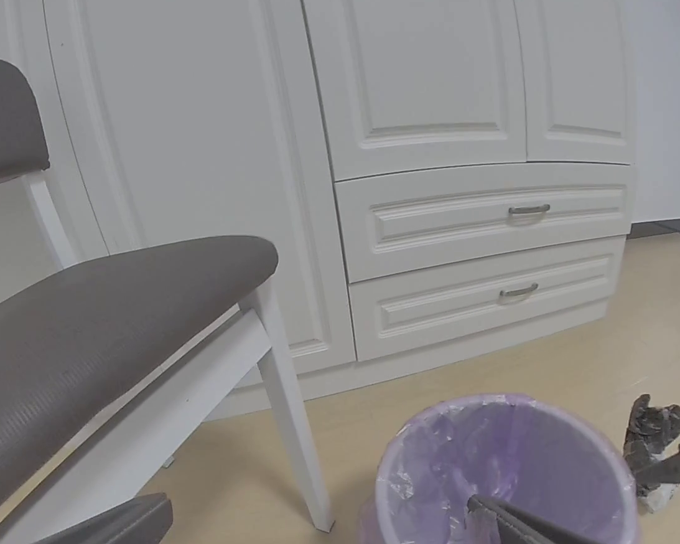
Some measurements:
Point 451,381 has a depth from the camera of 0.687 m.
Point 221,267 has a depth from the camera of 0.200 m.
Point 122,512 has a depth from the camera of 0.059 m.
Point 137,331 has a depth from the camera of 0.135 m.
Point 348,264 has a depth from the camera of 0.594 m.
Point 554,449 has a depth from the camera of 0.269 m.
